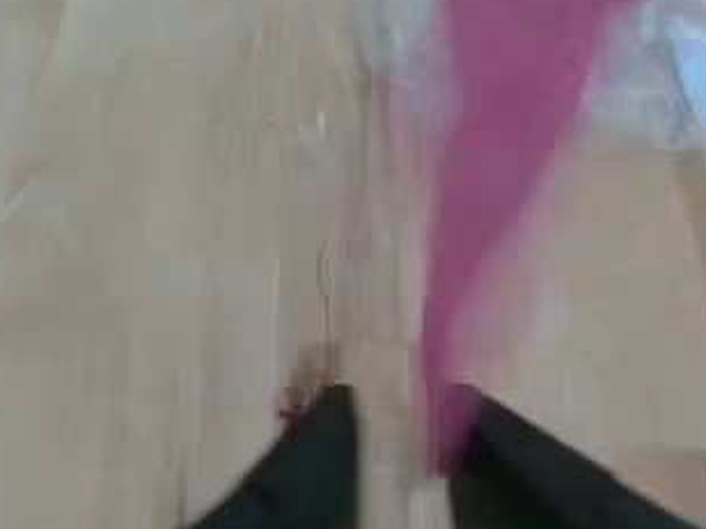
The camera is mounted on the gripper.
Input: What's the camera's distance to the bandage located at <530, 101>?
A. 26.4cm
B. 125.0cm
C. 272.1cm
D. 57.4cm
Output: A
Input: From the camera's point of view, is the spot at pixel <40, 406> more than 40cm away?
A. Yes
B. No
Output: B
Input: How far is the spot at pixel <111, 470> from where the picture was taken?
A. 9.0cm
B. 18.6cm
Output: B
